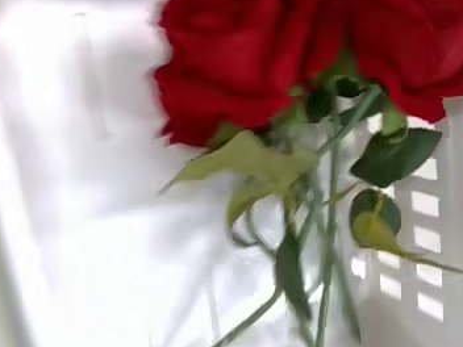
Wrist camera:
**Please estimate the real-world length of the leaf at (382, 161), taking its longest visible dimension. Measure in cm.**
Maybe 4cm.

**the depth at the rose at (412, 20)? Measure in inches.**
Around 9in.

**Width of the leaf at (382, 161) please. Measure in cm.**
Best guess: 3cm.

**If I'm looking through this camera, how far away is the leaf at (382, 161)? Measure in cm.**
28cm, roughly.

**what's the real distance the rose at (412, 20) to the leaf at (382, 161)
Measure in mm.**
Approximately 83mm.

